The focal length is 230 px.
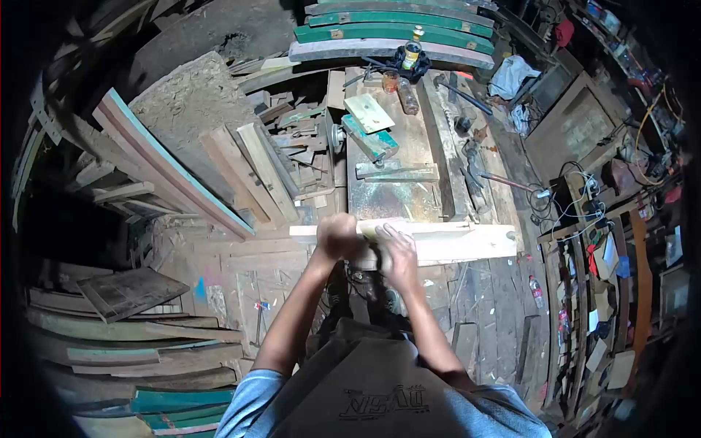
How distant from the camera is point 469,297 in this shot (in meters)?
1.335

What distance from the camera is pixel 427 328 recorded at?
1.387ft

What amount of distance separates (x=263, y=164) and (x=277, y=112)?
0.267 m

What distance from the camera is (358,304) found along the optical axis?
4.415 ft

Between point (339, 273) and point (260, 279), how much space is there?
550 mm

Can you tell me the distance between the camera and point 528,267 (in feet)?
4.408

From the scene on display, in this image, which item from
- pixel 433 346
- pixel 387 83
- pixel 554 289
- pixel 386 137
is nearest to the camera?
pixel 433 346

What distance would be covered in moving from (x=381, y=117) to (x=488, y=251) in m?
0.567

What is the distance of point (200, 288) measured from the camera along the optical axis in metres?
1.337

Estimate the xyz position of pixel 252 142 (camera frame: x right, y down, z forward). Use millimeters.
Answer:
(-461, -335, 891)

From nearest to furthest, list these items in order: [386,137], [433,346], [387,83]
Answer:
[433,346] → [386,137] → [387,83]

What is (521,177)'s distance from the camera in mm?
1554

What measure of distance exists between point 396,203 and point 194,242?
1.525 meters

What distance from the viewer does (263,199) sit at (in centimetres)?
118.8

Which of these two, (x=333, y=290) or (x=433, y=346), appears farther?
(x=333, y=290)

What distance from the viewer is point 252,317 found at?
134.1cm

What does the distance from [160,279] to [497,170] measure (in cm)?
224.0

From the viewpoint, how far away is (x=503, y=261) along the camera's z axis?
1.392 metres

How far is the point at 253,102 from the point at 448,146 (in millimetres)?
1033

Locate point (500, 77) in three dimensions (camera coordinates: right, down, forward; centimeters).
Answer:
(143.5, -137.8, 155.1)

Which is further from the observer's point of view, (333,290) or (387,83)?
(333,290)

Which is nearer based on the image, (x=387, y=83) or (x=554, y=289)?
(x=387, y=83)

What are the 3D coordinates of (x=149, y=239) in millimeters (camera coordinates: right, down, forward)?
(-1929, 206, 1431)
